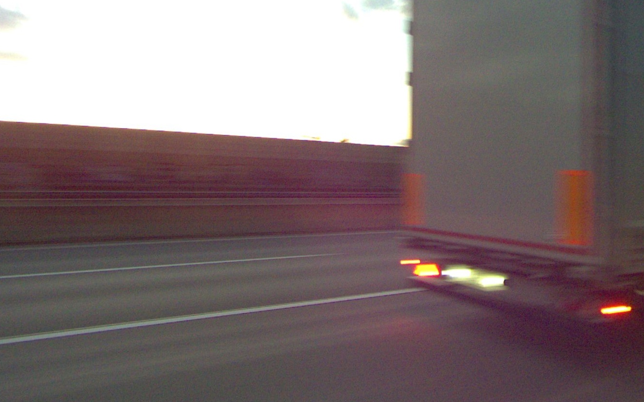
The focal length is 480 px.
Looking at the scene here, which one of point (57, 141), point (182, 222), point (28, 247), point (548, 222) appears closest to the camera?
point (548, 222)

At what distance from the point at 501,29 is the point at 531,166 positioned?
887 millimetres

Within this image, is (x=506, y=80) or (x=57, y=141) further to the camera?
(x=57, y=141)

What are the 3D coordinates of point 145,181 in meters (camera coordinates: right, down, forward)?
(-12.06, -1.28, 33.73)

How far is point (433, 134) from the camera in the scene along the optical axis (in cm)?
278

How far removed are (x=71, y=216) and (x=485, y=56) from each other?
38.1ft

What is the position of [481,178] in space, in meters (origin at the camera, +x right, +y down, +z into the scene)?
(0.98, -0.13, 2.84)

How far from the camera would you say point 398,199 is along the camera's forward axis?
3.13 metres

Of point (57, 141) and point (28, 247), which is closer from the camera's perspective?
point (28, 247)

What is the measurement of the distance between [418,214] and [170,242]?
411 inches

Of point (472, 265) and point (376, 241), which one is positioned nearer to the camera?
point (472, 265)

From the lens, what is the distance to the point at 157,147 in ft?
111

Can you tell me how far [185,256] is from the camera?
10.0 meters

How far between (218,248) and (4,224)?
4.89 m

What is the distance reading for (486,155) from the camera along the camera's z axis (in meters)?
2.73

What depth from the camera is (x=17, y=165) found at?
100 feet

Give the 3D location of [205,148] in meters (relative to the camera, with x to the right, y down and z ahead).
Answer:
(-8.39, -3.72, 35.34)

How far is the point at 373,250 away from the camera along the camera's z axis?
3.24 m

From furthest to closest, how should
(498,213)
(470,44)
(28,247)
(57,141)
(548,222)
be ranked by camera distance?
(57,141), (28,247), (548,222), (498,213), (470,44)

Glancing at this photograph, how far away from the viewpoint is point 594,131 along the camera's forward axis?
11.0 feet

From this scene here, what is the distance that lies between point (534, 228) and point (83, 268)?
25.5 ft

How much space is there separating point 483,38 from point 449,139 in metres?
0.62

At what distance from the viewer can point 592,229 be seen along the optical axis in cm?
320
